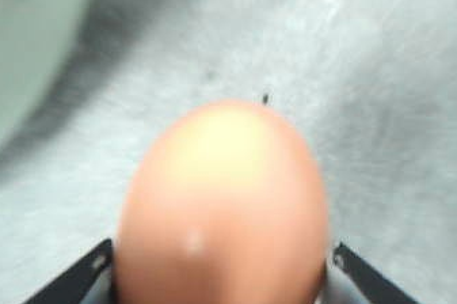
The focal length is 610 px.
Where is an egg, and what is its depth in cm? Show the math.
Position in the image: (223, 240)
Edge pixels: (115, 248), (326, 248)
Apparent size = 326 − 115 = 211 px
True size ≈ 3.9 cm
Depth = focal length × true size / apparent size = 610 × 3.9 / 211 = 11.3 cm
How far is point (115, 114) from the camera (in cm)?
25.0
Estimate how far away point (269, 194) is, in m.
0.108
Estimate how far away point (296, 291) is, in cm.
10.8
